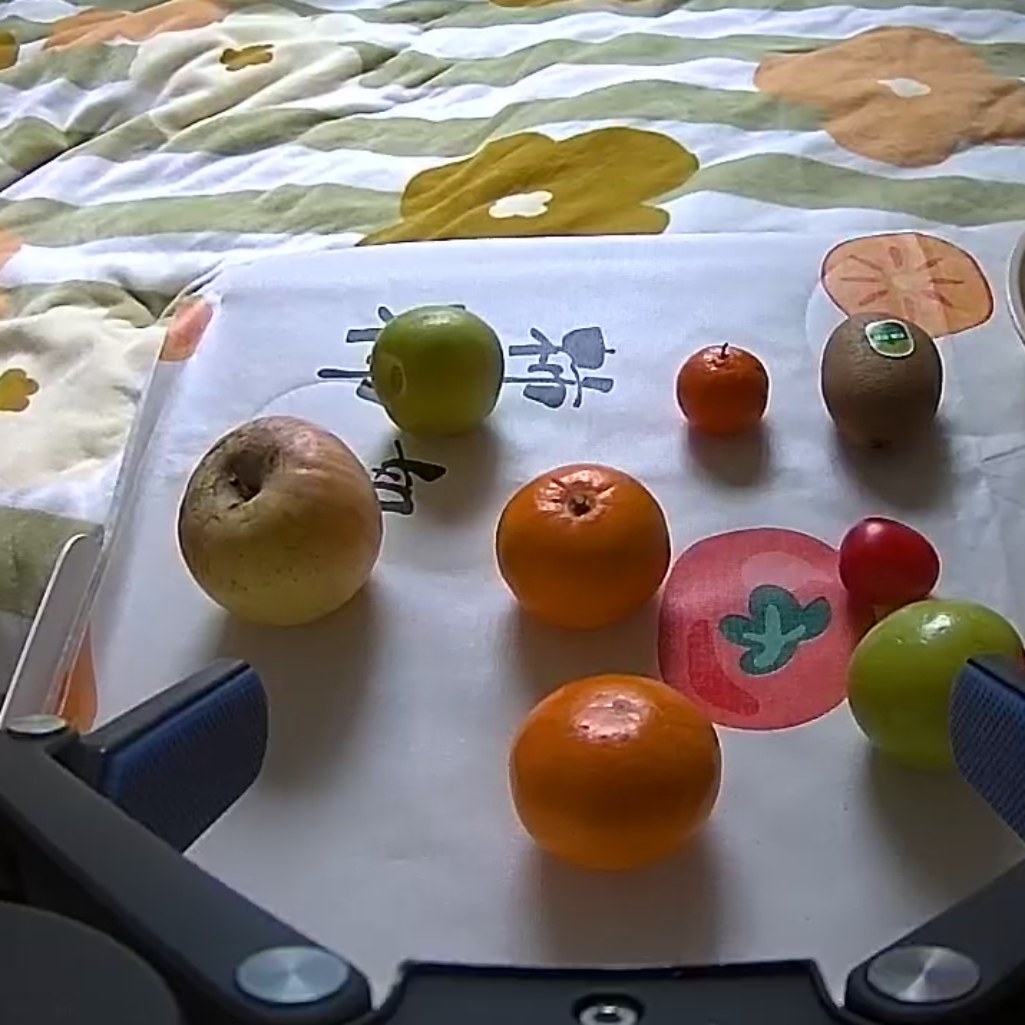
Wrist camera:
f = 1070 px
To look directly at the green apple at (909,657), should a person sharing the camera's viewpoint turn right or left?
a. left
b. right
b
Looking at a see-through print of this image from behind, is the large round orange at (614,767) to the right or left of the green apple at (909,657)?
a. right
b. left
a
